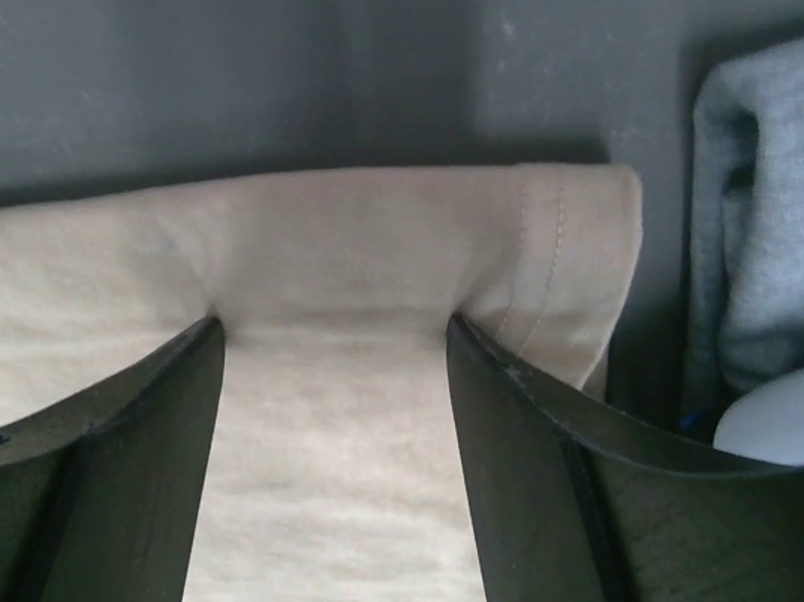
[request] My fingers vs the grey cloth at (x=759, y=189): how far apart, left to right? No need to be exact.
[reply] right: 8cm
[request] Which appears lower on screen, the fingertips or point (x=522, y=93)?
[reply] the fingertips
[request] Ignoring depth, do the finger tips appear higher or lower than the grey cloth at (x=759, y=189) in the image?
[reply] lower
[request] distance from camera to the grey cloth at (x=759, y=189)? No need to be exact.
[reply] approx. 11cm
